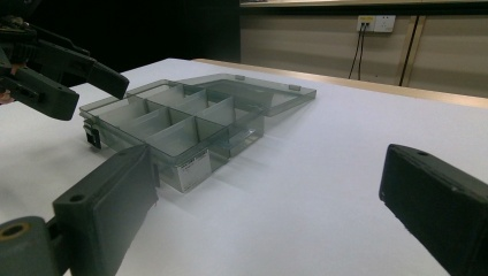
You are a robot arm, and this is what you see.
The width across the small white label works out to 0.03 metres.
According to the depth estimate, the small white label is 0.22 metres from the camera.
